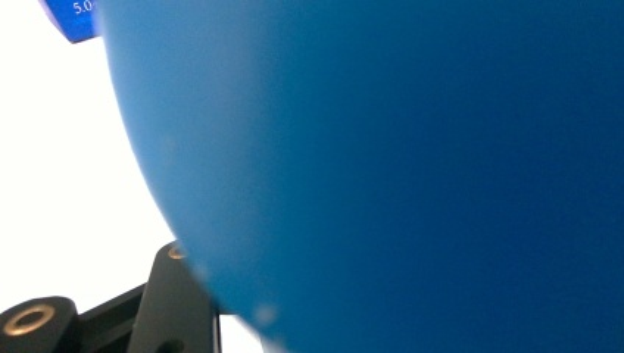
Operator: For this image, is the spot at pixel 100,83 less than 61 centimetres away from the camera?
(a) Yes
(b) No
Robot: a
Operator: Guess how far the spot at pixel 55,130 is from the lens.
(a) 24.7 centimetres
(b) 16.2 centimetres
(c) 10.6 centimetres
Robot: a
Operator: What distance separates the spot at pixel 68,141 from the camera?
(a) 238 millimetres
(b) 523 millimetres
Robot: a
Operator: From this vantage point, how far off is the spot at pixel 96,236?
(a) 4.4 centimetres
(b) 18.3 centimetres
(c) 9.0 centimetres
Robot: b
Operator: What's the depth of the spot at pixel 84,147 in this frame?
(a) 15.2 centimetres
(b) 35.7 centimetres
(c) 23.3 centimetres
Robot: c
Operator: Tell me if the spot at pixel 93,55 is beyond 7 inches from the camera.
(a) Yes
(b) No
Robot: a
